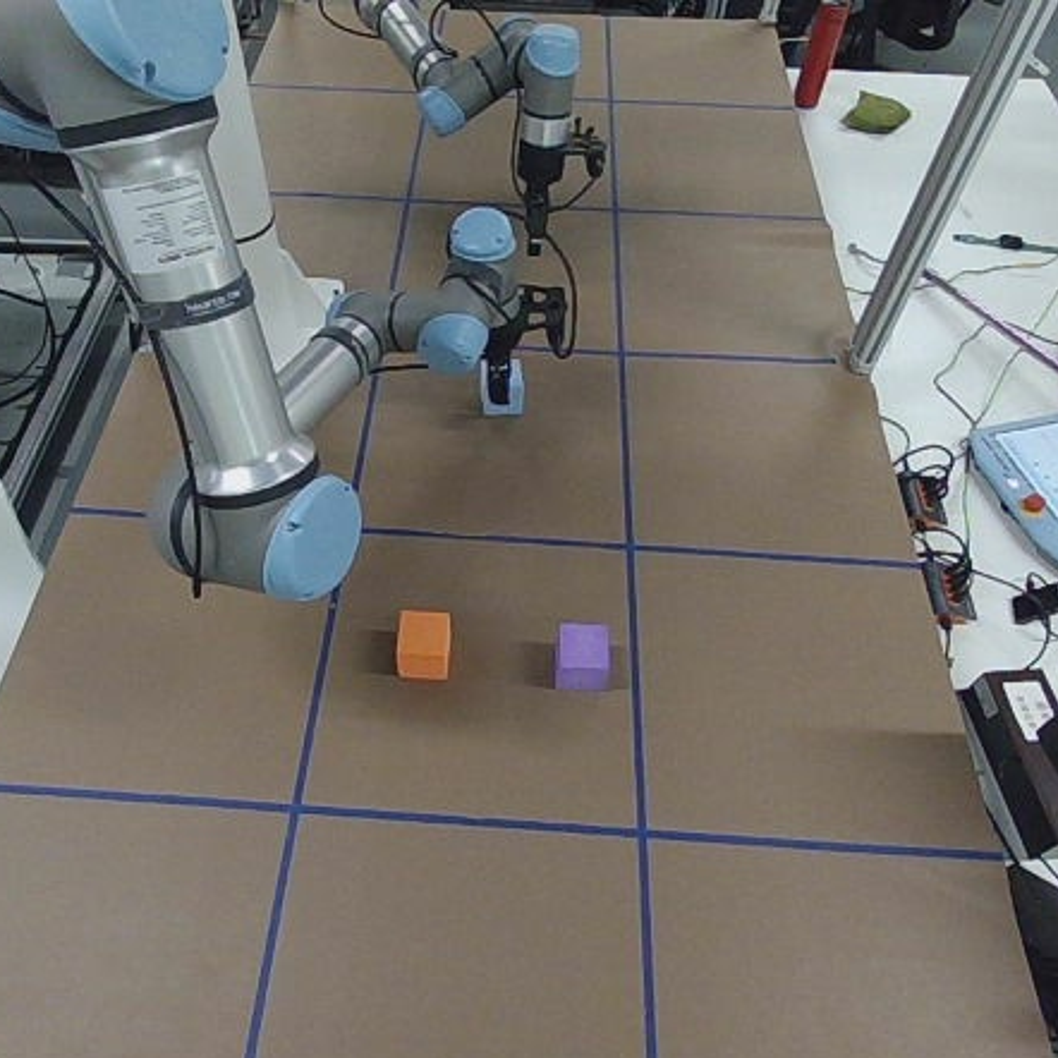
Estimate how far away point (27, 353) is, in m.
2.468
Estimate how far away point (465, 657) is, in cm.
112.8
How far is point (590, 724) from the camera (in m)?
1.077
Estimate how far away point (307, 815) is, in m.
1.016
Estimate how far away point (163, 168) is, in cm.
63.3
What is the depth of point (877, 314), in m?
1.342
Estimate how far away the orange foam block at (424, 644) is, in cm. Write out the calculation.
Actual span ~ 8.6 cm
Opposite edges: (424, 611), (424, 678)
Span in pixels = 678 - 611 = 67 px
Focal length ~ 880 px
Distance = focal length * actual span / span in pixels = 880 * 8.6 / 67 = 113.0 cm
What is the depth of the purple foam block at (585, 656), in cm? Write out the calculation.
Actual span ~ 8.7 cm
Opposite edges: (585, 621), (585, 690)
Span in pixels = 690 - 621 = 69 px
Distance = focal length * actual span / span in pixels = 880 * 8.7 / 69 = 111.0 cm
